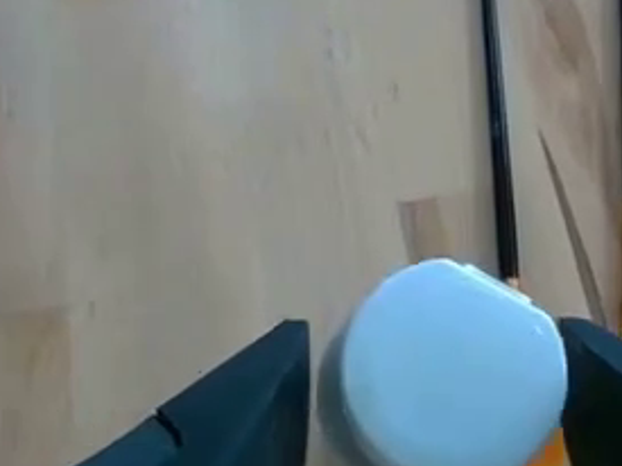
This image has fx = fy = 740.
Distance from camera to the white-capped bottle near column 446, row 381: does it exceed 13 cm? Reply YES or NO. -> NO.
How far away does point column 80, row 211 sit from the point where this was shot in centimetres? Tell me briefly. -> Close to 19.7 cm.
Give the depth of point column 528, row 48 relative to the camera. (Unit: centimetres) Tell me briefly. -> Roughly 21.0 cm.
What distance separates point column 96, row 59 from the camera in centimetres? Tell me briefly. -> Point column 96, row 59 sits about 21.2 cm away.
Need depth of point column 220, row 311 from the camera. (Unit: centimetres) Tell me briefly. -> 18.7 cm or so.
